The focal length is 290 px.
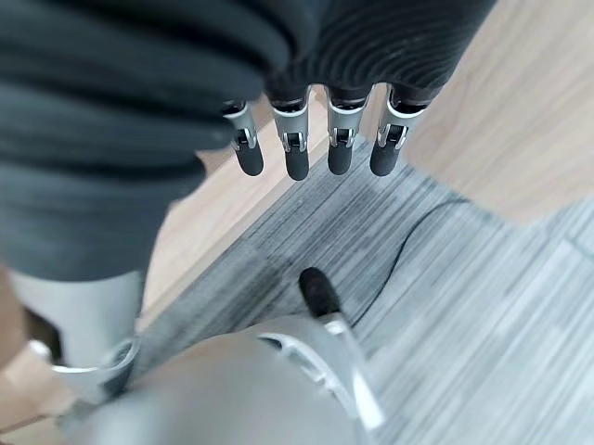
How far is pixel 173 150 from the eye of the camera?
6.7 cm

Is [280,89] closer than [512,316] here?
Yes

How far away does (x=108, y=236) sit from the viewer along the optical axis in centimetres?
7.1

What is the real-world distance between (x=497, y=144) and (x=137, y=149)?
556 millimetres

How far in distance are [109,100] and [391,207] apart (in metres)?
0.65

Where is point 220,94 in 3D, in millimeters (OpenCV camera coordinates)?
(-14, -31, 63)

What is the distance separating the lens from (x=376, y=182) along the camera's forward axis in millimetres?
656

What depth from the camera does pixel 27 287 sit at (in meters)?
0.07

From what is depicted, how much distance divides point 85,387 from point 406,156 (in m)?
0.64

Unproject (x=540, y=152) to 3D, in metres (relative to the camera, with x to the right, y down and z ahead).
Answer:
(0.377, -0.123, 0.426)

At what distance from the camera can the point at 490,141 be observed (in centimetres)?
46.2

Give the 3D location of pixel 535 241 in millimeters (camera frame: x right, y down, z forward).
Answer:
(533, 11, 616)

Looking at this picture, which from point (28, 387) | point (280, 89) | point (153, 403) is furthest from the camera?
point (28, 387)

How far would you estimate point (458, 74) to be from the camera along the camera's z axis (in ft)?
1.33

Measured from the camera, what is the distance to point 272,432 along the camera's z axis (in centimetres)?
16.9

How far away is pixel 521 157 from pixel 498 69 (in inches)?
6.07

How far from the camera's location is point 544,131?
0.40 metres

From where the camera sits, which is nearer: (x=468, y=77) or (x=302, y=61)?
(x=302, y=61)

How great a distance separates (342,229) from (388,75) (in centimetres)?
56.5

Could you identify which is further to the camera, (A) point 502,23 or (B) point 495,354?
(B) point 495,354

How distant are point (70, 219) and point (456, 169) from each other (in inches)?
24.96

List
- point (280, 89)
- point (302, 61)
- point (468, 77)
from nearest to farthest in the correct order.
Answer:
1. point (302, 61)
2. point (280, 89)
3. point (468, 77)

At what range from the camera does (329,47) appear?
67mm
